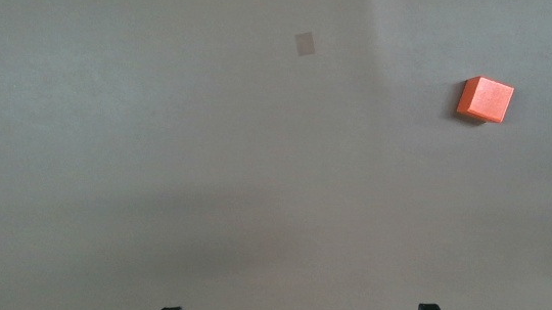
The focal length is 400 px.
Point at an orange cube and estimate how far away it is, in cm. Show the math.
Location: (485, 97)
Opposite edges: (463, 91), (506, 107)
Apparent size = √((506 - 463)² + (107 - 91)²) = 46 px
Real size ≈ 6.0 cm
Depth = focal length · real size / apparent size = 400 · 6.0 / 46 = 52.2 cm
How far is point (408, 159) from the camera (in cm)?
57.1
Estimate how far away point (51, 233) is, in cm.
58.1
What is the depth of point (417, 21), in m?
0.546
